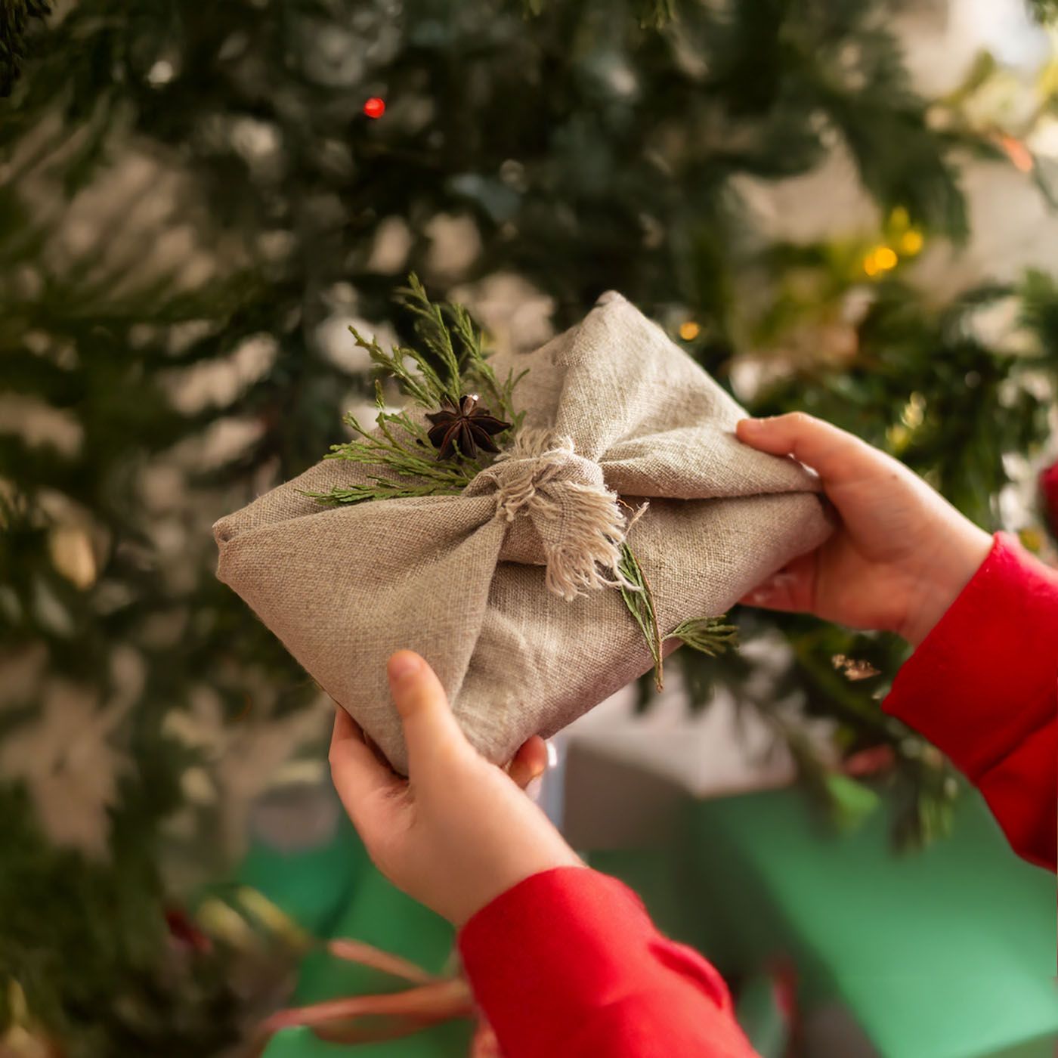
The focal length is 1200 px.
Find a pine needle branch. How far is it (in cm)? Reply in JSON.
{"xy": [685, 631], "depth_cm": 44.4}
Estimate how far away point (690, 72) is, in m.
0.52
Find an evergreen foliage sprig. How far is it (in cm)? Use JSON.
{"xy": [425, 389], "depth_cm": 46.4}
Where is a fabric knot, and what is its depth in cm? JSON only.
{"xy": [561, 510], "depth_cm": 41.2}
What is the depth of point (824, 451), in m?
0.49
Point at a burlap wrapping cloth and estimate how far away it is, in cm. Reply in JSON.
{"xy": [531, 542], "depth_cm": 42.6}
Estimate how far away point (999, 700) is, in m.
0.50
